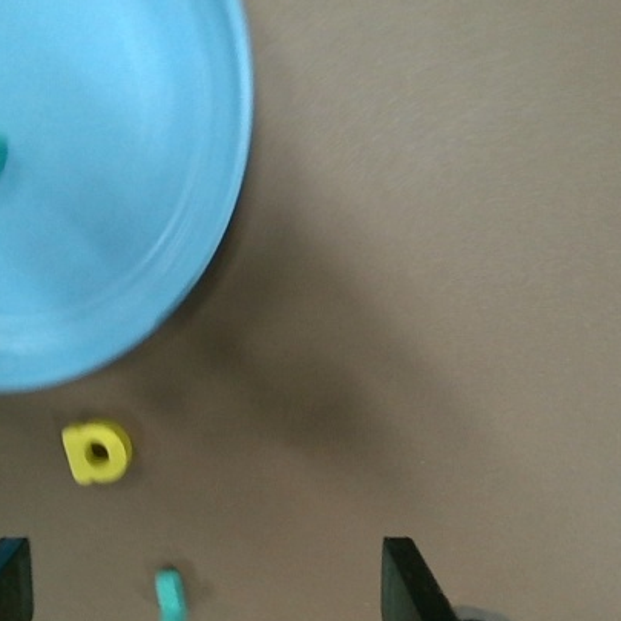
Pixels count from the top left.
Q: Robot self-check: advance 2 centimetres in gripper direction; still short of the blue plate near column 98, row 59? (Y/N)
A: Y
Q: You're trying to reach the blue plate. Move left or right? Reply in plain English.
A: The side of the gripper that the blue plate is on is the left.
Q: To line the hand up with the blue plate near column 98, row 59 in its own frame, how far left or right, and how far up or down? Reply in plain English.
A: Aligning the claw with the blue plate near column 98, row 59 in the end effector's frame takes 4.0 centimetres left and 15.0 centimetres up.
